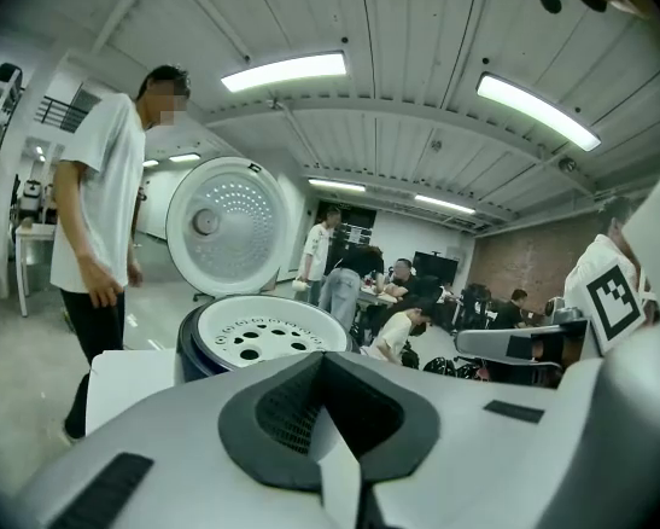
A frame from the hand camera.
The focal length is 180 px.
Prompt: i need the depth for the surface at 174,308
(Unit: m) Number only.
Response: 1.68

Prompt: Depth to the surface at 262,199, please. (Unit: m) Number only.
Response: 0.36

Prompt: In this picture, how far from the camera is the surface at 325,295, in m? Number only.
Response: 1.64

